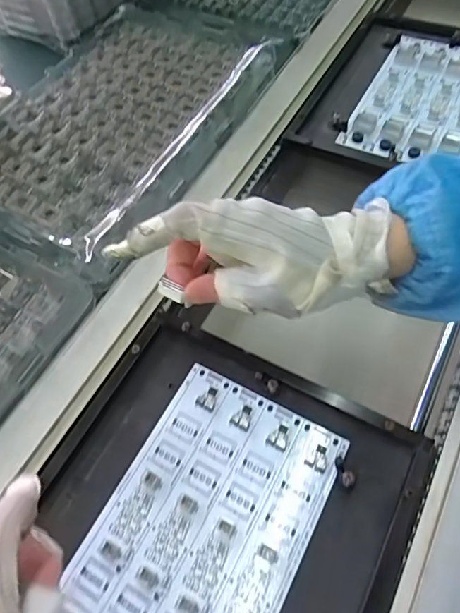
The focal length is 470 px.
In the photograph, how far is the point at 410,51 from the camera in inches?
21.50

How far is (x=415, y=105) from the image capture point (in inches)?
19.69

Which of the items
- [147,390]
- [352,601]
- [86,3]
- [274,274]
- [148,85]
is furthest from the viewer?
[86,3]

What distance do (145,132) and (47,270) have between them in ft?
0.580

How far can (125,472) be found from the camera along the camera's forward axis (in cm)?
35.0

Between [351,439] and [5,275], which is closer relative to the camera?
[351,439]

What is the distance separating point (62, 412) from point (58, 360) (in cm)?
4.6

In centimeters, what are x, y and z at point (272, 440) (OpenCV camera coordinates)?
(3.1, 9.5, 34.5)

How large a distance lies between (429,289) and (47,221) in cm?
32.2

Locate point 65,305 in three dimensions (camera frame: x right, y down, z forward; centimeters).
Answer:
(-13.6, -0.2, 39.5)

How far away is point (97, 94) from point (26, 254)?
0.708 ft

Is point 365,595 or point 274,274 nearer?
point 274,274

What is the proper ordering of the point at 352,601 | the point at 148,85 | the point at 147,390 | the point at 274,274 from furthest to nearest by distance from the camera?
1. the point at 148,85
2. the point at 147,390
3. the point at 352,601
4. the point at 274,274

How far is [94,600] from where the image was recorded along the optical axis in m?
0.312

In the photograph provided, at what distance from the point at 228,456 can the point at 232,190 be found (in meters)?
0.255

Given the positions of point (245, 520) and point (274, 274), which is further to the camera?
point (245, 520)

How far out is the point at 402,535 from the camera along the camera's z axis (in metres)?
0.319

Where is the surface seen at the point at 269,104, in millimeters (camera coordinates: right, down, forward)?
(44, -224, 507)

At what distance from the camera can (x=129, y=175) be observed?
0.442 meters

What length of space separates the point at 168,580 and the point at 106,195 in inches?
12.28

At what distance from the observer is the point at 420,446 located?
32.7 cm

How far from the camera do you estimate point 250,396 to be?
1.191 ft

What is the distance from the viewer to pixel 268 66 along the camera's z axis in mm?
516
